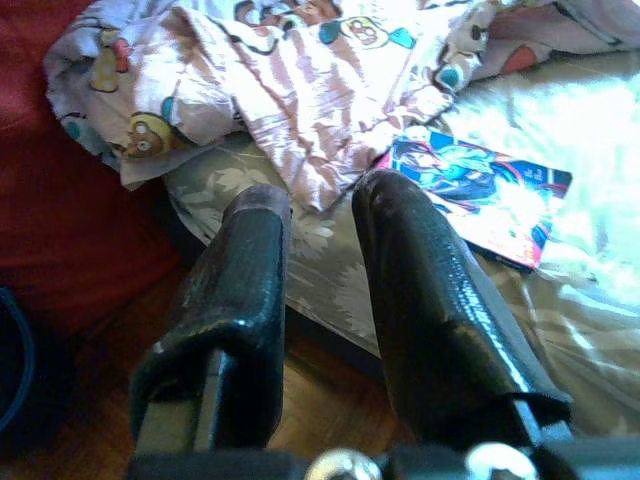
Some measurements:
- Measure the magazine at pixel (480, 191) to point (553, 191), straight line. (in centimeters) Number only.
= 7.7
- Tell me the distance from the viewpoint to point (114, 159). (in centimeters) Number only.
= 61.9
- Next: point (597, 58) or point (515, 297), which is closer to the camera?
= point (515, 297)
- Say the depth of point (556, 436). (in centimeters) Number only.
= 6.2
- What's the camera's distance to point (224, 161), in centimeters? Number only.
= 53.3
- i need the depth for the magazine at pixel (480, 191)
(in centimeters) Number only.
= 44.8
- In three-dimensional space, how far apart are point (556, 436) and point (224, 161), in centimeters? Number only.
= 51.2
- Report the point-to-point distance between point (515, 297) and point (114, 159). (in centimeters) Number only.
= 57.8
